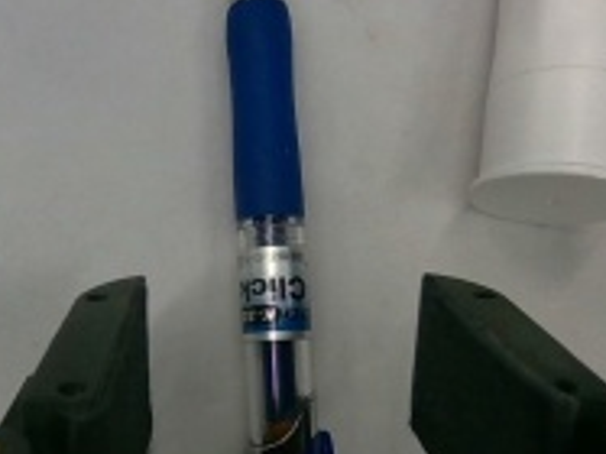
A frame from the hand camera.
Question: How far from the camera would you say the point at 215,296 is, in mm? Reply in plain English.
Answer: The camera sees the point at 215,296 at a depth of 121 mm.

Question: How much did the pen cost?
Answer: Can't tell from the photo.

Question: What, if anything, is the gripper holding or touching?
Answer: Nothing; its jaws are open.

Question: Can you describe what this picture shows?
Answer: A clear pen with a blue grip lies on a pale surface between two dark open gripper jaws, with part of a white cylindrical object at the upper right.

